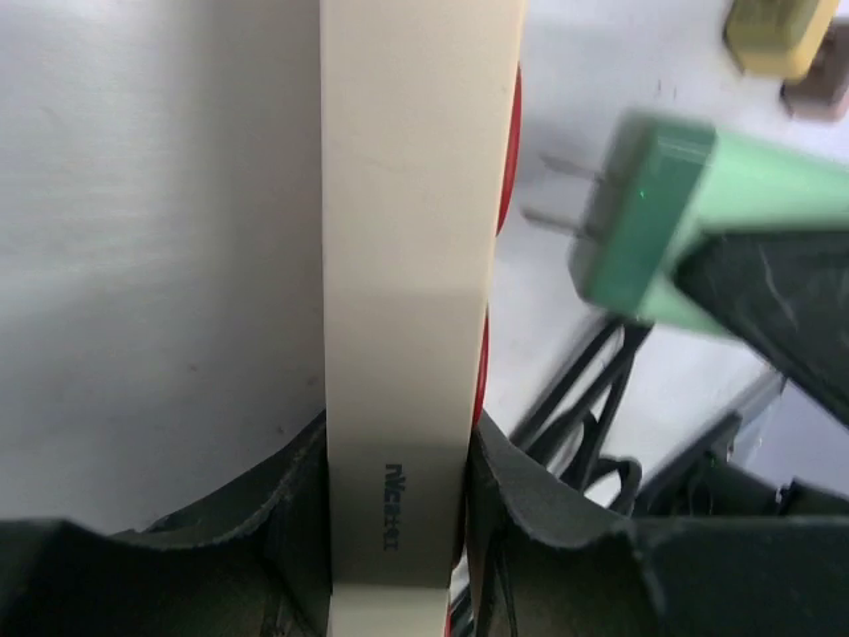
I need to know whether the beige power strip is less than 20 cm from the hand's fingertips. -> Yes.
quick check: the yellow plug left or right of the tool tip
Reply in plain English. -> To reach the yellow plug, the hand has to go right.
How far must you still advance to be level with the yellow plug in centimeters? Roughly is fine. Reply in plain English. -> The axial distance from the jaws to the yellow plug is 14 cm.
